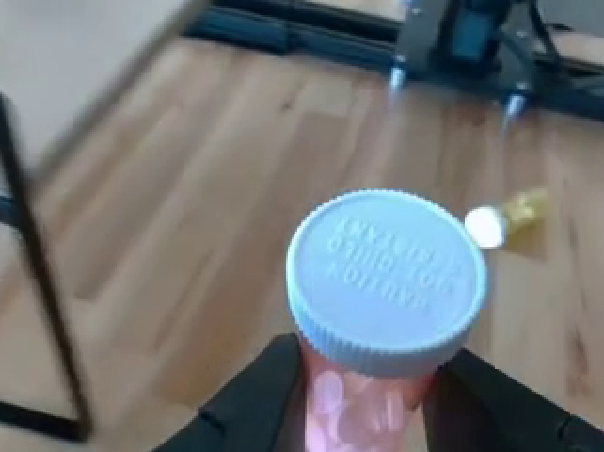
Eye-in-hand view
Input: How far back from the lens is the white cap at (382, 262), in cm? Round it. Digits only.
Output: 8
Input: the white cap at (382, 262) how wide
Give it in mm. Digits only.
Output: 26
